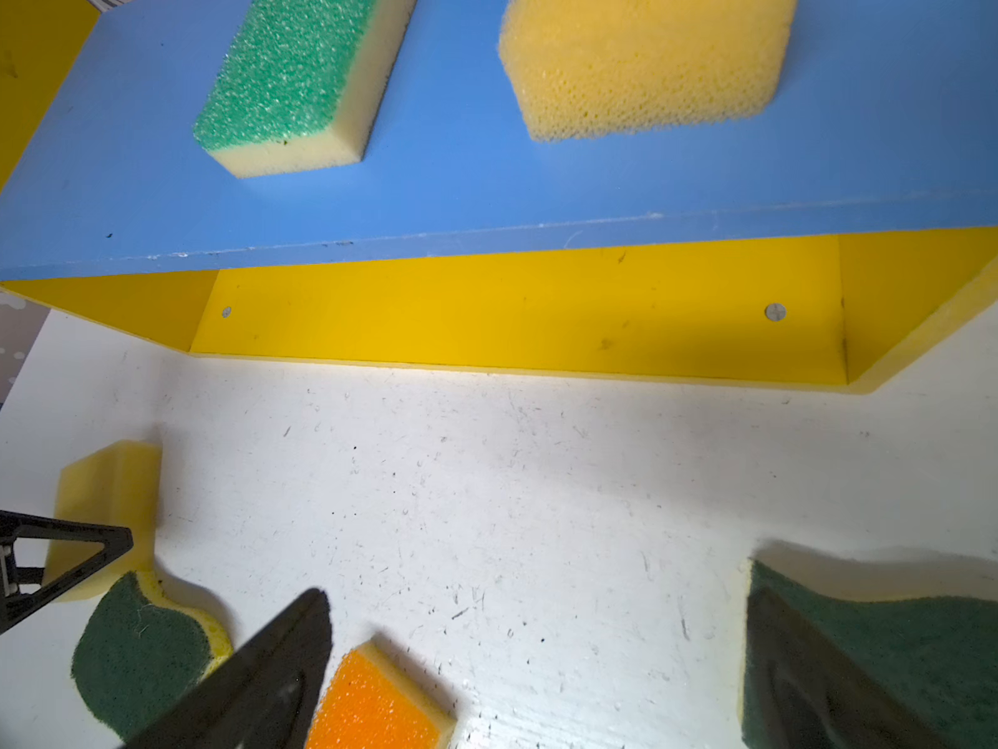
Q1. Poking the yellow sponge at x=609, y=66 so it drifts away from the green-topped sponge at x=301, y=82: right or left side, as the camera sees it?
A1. left

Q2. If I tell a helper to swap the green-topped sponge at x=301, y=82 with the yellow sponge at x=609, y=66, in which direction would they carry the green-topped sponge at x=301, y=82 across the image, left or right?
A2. right

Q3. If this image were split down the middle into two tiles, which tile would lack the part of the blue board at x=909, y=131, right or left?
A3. left

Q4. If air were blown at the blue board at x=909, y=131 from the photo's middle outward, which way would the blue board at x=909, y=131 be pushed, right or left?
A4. right

